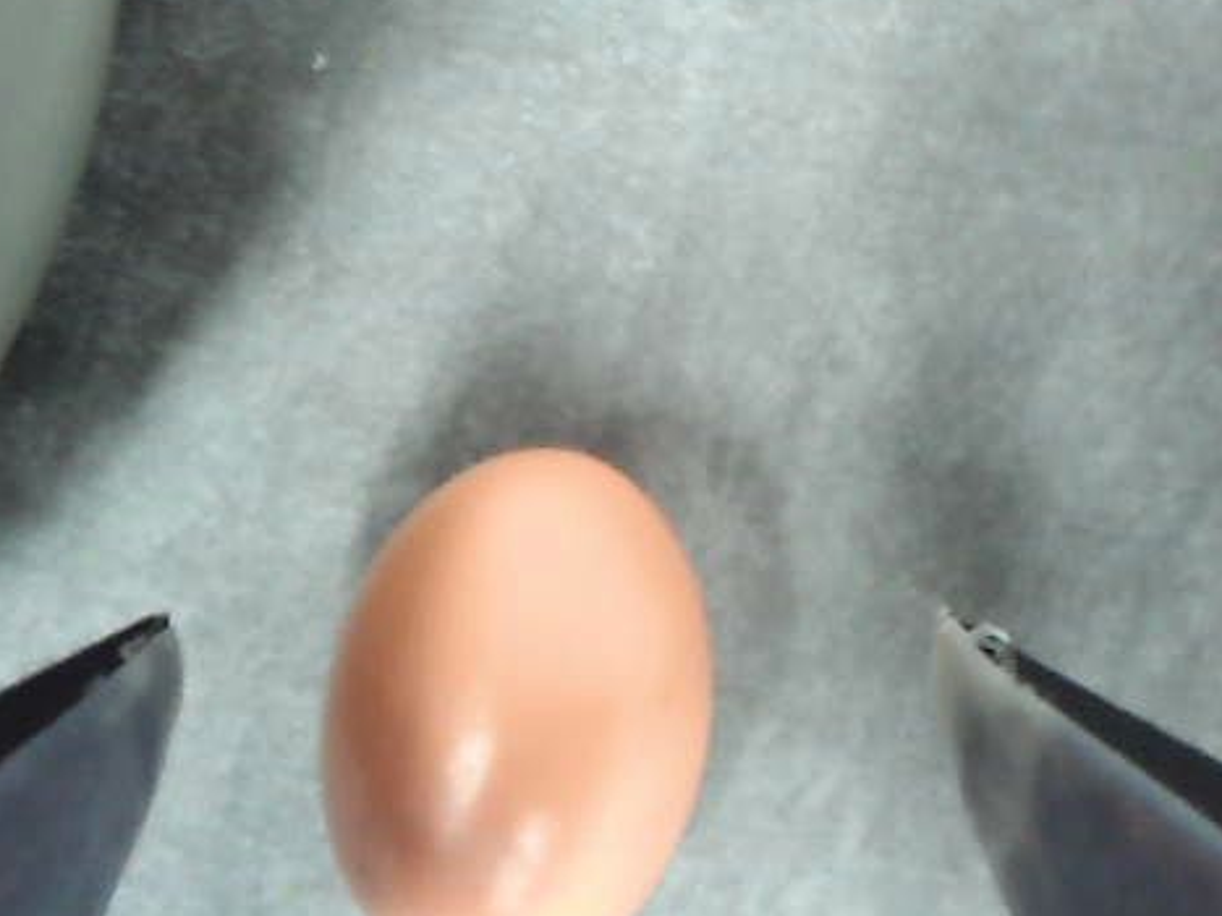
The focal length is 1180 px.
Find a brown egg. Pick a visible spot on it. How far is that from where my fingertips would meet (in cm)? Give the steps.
Where the fingertips would meet: pixel (580, 647), depth ≈ 13.4 cm
Brown egg: pixel (522, 673), depth ≈ 12.1 cm
Forward = object depth − fingertip depth = 12.1 − 13.4 = -1.3 cm
Right of the fingertips ≈ -0.6 cm
Down from the fingertips ≈ 0.0 cm
Total distance = √(forward² + right² + down²) = √((-1.3)² + (-0.6)² + 0.0²) = 1.4 cm
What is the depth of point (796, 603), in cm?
15.4
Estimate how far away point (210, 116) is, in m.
0.171
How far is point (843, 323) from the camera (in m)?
0.157
